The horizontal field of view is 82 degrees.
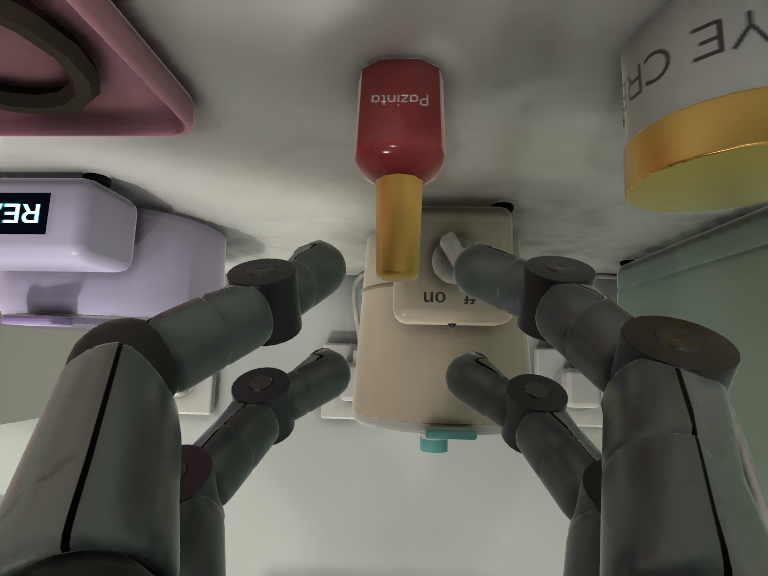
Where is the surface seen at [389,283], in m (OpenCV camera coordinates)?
(0.004, -0.003, 0.303)

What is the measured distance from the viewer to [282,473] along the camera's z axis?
50.0cm

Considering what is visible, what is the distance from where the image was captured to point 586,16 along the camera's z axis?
0.120 meters

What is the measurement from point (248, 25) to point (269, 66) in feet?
0.060

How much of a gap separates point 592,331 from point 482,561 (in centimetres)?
48.9

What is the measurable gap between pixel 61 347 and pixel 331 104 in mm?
459

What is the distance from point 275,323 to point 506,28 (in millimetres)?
103

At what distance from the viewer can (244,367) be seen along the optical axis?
0.520 meters

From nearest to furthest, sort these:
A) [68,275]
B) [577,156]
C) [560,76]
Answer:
[560,76]
[577,156]
[68,275]

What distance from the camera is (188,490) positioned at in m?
0.092

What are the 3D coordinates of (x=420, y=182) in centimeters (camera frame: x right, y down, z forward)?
(1.2, -3.4, 14.2)

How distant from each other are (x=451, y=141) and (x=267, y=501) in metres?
0.458

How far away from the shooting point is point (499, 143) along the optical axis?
0.193 m

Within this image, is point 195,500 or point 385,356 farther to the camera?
point 385,356

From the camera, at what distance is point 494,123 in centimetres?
17.6

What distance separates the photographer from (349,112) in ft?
0.560

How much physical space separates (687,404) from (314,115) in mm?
156

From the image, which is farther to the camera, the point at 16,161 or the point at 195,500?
the point at 16,161

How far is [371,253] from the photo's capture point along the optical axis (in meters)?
0.329

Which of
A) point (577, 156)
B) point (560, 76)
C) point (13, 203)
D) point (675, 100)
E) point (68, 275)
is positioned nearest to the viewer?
point (675, 100)

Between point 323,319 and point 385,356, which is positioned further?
point 323,319

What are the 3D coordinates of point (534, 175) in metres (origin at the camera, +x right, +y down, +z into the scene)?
(0.077, -0.057, 0.226)

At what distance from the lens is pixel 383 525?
1.597 feet
